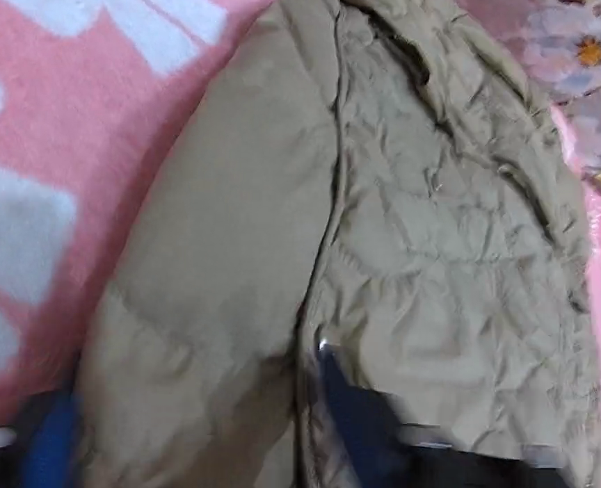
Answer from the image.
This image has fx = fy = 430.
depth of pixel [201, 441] 109 mm.
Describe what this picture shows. A khaki padded jacket lies on a pink and white blanket, with blurry dark and blue gripper parts at the bottom edge and floral fabric in the top right corner.
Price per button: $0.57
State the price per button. $0.57
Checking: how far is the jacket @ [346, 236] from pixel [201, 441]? 100 mm.
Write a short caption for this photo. Khaki jacket on a pink blanket
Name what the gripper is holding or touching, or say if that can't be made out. Possibly touching the jacket; contact is unclear
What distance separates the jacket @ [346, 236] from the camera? 176 mm.
